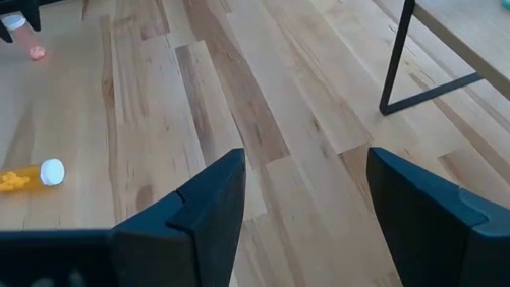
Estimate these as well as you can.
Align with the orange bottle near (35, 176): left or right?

left

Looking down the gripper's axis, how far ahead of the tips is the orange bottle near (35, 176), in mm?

191

